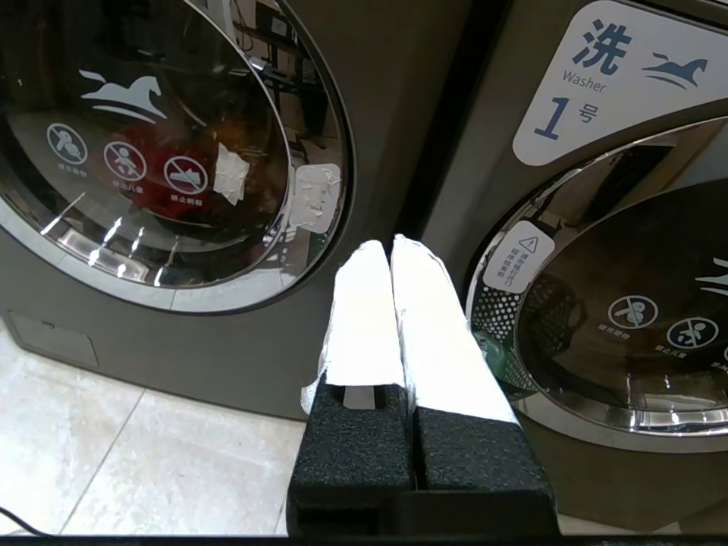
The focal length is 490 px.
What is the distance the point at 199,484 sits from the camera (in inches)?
34.61

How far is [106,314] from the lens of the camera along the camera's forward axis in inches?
31.98

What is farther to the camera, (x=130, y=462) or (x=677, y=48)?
(x=130, y=462)

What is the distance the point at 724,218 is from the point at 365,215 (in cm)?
36.9

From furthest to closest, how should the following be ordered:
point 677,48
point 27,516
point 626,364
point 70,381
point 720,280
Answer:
point 70,381, point 27,516, point 626,364, point 720,280, point 677,48

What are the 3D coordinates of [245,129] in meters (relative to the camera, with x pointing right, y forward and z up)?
(-0.133, 0.539, 0.161)

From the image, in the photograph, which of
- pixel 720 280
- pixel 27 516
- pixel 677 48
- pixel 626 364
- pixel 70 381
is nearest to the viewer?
pixel 677 48

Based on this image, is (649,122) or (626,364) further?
(626,364)

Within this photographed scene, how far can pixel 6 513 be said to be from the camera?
783 mm

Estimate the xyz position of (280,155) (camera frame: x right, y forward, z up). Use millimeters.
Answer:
(-96, 551, 134)

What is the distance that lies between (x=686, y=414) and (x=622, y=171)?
16.32 inches

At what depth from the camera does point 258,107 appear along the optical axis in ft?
1.690

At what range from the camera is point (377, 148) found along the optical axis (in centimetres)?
52.0

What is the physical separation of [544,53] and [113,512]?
3.038 feet

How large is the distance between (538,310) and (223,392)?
0.615m

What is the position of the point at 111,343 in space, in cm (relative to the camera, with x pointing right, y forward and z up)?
(-46.4, 87.5, -12.9)

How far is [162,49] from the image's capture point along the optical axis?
0.489m

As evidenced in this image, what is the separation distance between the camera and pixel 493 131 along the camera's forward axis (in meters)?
0.466

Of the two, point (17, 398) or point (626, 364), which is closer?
point (626, 364)

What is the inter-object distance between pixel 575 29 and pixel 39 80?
0.551 meters

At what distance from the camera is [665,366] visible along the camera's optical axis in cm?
63.3

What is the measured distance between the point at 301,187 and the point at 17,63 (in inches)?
13.34

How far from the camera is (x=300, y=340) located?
0.786 meters
